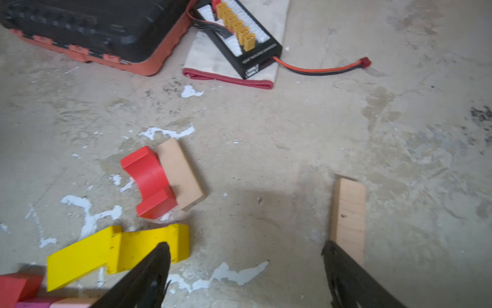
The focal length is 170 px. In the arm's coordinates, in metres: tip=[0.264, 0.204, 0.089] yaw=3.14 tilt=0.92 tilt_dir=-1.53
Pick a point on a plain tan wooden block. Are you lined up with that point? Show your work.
Plain tan wooden block: at (188, 191)
Going straight down, the gripper lands at: (248, 248)
Gap right in the picture ≈ -0.059 m
Gap up in the picture ≈ 0.049 m
Picture right, in the arm's axes = (cos(yaw), sin(yaw)) = (cos(3.14), sin(3.14)) = (-1.000, 0.002)
Picture up, in the arm's axes = (-sin(yaw), cos(yaw)) = (-0.002, -1.000)
Move = gap right × picture right + gap up × picture up = -0.059 × (-1.000, 0.002) + 0.049 × (-0.002, -1.000) = (0.059, -0.049) m
Target = tip + move = (0.264, 0.204) + (0.059, -0.049) = (0.323, 0.155) m
Length of the move = √(0.059² + (-0.049)²) = 0.077 m
Lined up (within 0.02 m)? 0.077 ≥ 0.02, so no
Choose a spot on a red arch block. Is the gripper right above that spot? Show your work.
Red arch block: at (141, 164)
Going straight down, the gripper lands at: (248, 248)
Gap right in the picture ≈ -0.109 m
Gap up in the picture ≈ 0.074 m
Picture right, in the arm's axes = (cos(yaw), sin(yaw)) = (cos(3.14), sin(3.14)) = (-1.000, 0.002)
Picture up, in the arm's axes = (-sin(yaw), cos(yaw)) = (-0.002, -1.000)
Move = gap right × picture right + gap up × picture up = -0.109 × (-1.000, 0.002) + 0.074 × (-0.002, -1.000) = (0.109, -0.074) m
Target = tip + move = (0.264, 0.204) + (0.109, -0.074) = (0.373, 0.130) m
Length of the move = √(0.109² + (-0.074)²) = 0.132 m
Lined up (within 0.02 m)? 0.132 ≥ 0.02, so no
